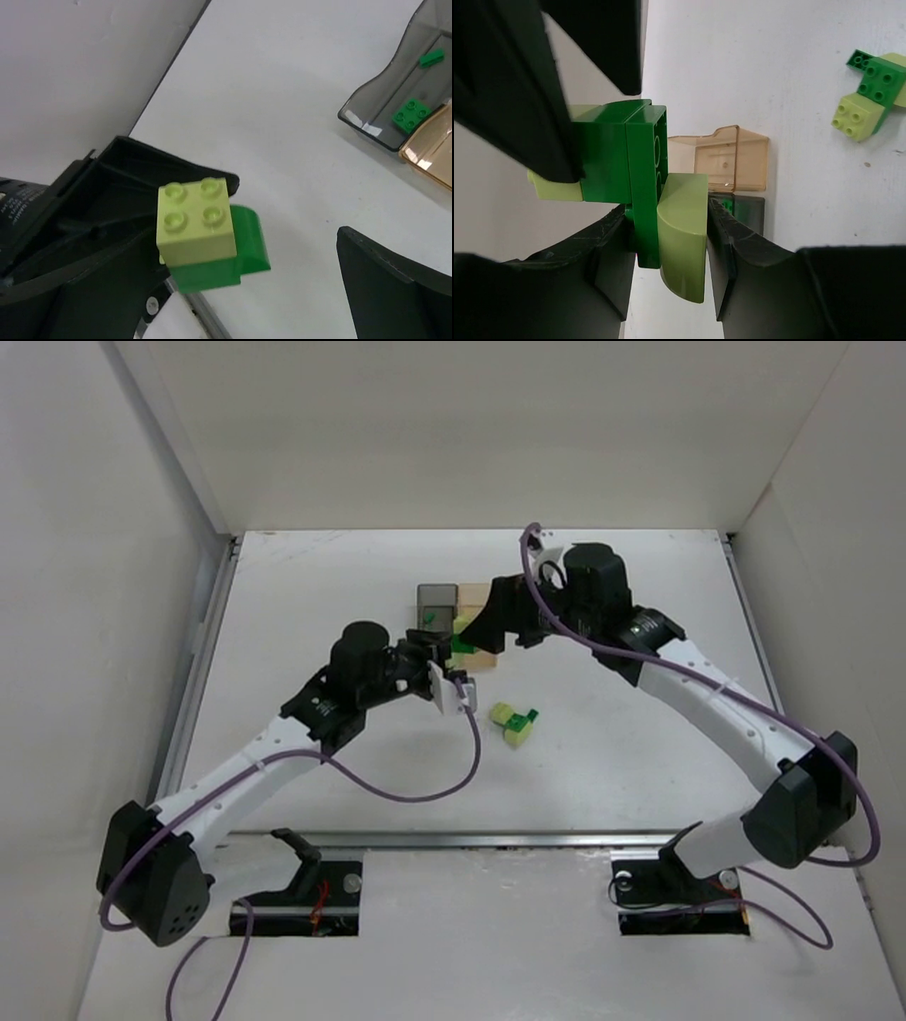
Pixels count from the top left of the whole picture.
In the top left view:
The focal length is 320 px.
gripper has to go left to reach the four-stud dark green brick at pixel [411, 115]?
no
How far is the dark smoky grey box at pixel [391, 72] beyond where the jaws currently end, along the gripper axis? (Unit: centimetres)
25.2 centimeters
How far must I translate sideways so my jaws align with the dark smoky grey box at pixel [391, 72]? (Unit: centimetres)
right 15.9 centimeters
